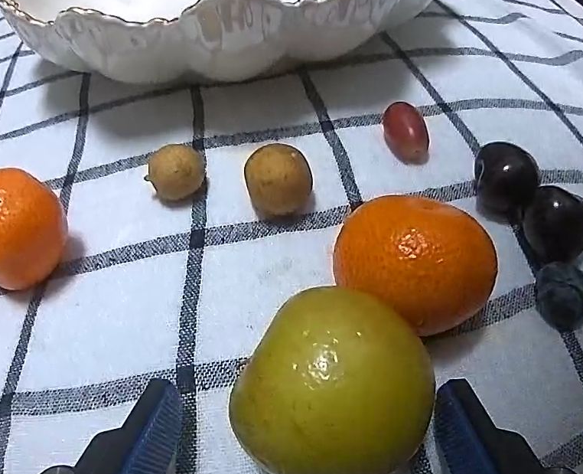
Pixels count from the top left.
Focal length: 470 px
How far back from the lens is the spot at column 237, row 407? (in centimeters) Leave out the unit.
Answer:
9.6
What's the z-distance of the small orange at column 11, row 227 from the camera? (in centimeters) Leave out the unit.
Answer:
13.5
Report the depth difference of the red grape at column 407, row 132 with respect to the yellow-green apple at column 333, row 388. (in centimeters) Leave out the unit.
Answer:
9.8
the camera and the large orange at column 417, row 262 less than 7cm apart? Write 1 for yes and 0 for no.
Answer:
0
From the camera, how far is the blueberry at column 564, row 290? (in centimeters) Leave out the unit.
Answer:
13.0
What is the true 3D distance from the spot at column 237, row 407 to the spot at column 558, row 88? (in centimeters) Leave out the unit.
Answer:
23.4
At what distance from the camera does the checked cloth at column 84, row 327 appear? (in centimeters) Leave out the unit.
Answer:
14.5
